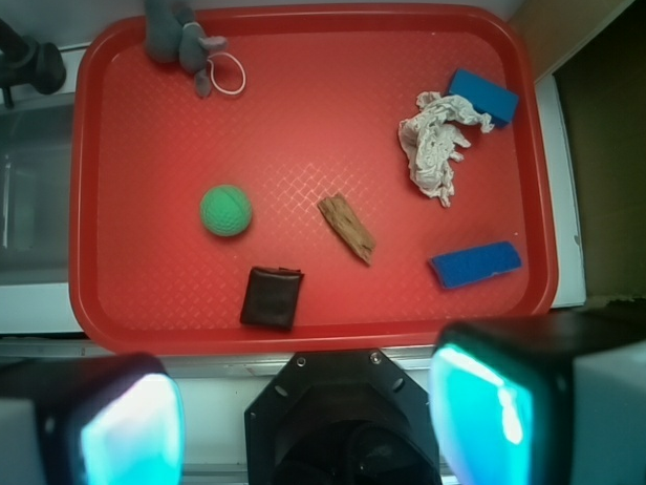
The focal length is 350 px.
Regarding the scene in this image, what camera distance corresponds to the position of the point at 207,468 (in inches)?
10.78

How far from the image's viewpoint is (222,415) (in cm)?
27.9

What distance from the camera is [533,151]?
0.300m

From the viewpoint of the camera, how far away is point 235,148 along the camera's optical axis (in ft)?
0.995

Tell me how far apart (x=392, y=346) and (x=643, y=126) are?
0.258 m

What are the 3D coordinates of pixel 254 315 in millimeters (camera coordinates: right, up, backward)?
(-55, -58, -274)

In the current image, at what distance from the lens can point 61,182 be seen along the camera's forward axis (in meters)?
0.301

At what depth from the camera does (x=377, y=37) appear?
0.321m

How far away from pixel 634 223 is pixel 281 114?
30.6cm

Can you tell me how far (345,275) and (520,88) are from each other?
230mm

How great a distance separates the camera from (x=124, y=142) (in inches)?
11.80

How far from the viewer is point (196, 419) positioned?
277mm

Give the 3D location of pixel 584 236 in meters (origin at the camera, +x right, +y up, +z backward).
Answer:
(0.240, 0.006, -0.310)

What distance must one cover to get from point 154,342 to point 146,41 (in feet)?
0.848

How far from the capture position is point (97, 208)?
0.291m

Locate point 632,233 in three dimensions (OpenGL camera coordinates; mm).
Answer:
(249, 8, -264)

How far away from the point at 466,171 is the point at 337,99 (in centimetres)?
13.2

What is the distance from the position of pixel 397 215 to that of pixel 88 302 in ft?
0.895
